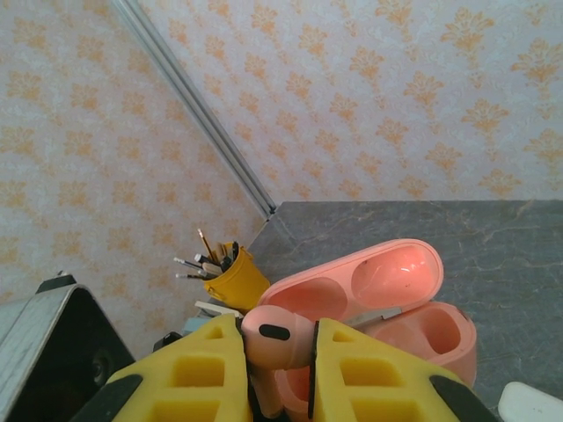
- what sideways move puts the gripper in line with the stemmed coral-pink plastic earbud at (270, 331) in centimeters? Format: JSON Count right as positive.
- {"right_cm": -0.4}
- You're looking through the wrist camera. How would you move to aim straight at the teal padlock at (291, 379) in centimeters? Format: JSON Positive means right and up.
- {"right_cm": null, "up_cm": null}
